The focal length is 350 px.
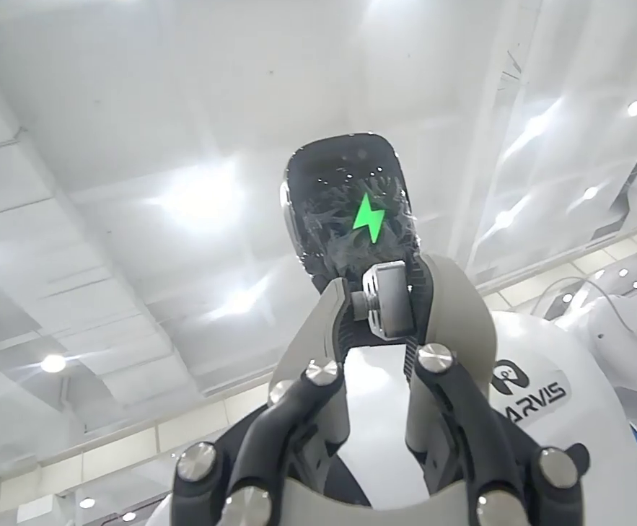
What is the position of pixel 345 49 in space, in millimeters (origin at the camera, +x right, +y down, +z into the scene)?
(279, -2060, 3368)

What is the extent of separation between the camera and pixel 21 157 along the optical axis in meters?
3.469

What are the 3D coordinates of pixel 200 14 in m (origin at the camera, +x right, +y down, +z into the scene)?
(-0.995, -2.139, 3.117)

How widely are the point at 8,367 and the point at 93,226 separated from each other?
2.327 metres

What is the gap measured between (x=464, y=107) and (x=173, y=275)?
3969 mm

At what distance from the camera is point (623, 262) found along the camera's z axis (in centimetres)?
516.1

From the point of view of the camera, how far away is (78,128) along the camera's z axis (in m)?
3.513

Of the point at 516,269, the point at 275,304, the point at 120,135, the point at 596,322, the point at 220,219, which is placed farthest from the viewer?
the point at 516,269

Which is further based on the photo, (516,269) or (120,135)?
(516,269)

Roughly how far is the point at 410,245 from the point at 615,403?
0.252 m

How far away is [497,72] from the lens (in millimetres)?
3574

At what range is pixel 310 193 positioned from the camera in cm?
41.1

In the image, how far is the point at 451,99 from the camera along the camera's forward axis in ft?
12.247

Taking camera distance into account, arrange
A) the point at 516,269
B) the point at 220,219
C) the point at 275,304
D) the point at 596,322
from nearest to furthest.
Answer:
the point at 596,322
the point at 220,219
the point at 275,304
the point at 516,269

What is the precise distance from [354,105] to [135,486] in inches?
230.56

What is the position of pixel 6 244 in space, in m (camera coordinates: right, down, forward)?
(-3.230, -0.198, 3.854)

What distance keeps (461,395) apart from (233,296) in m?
4.813

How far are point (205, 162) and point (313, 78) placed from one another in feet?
4.569

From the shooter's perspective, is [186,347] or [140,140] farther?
[186,347]

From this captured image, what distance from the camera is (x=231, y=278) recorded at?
458.4 cm

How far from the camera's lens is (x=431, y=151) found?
4062 mm

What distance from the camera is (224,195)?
157.15 inches
